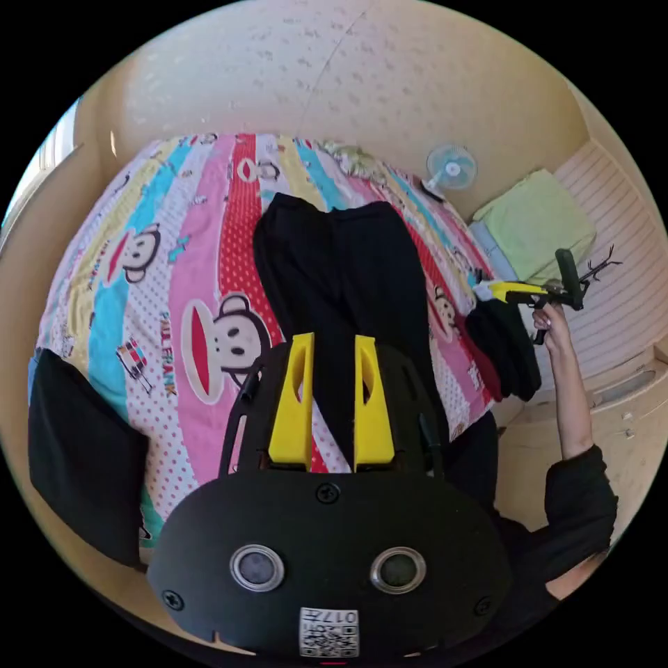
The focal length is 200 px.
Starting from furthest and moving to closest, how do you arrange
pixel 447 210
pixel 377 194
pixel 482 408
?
pixel 447 210, pixel 377 194, pixel 482 408

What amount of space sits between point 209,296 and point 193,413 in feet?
0.781

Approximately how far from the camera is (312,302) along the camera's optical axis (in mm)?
421

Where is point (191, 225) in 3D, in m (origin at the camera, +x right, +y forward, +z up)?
(-0.404, 0.392, 0.323)

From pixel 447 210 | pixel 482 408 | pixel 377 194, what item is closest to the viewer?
pixel 482 408

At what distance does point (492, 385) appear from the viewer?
583 mm

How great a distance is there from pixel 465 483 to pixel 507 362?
0.445m

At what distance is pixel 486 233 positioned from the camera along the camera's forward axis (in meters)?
1.687

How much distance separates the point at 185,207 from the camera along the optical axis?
40.3cm

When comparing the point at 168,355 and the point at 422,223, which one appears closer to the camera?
the point at 168,355

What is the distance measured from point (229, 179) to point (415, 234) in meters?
0.821

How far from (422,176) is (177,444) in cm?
215.4

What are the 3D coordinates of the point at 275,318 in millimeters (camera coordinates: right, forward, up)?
(-129, 393, 50)

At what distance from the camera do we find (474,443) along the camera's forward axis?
551mm

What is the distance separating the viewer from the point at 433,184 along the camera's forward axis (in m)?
1.162

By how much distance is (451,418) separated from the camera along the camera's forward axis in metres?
0.468

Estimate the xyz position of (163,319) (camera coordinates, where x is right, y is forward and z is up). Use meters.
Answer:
(-0.359, 0.307, 0.046)

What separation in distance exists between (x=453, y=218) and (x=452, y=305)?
101.8 cm

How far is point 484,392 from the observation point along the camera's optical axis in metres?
0.568

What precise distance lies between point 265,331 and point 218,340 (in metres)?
0.095

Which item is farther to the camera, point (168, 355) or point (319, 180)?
point (319, 180)

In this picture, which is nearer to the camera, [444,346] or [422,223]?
[444,346]

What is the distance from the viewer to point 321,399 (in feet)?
1.170
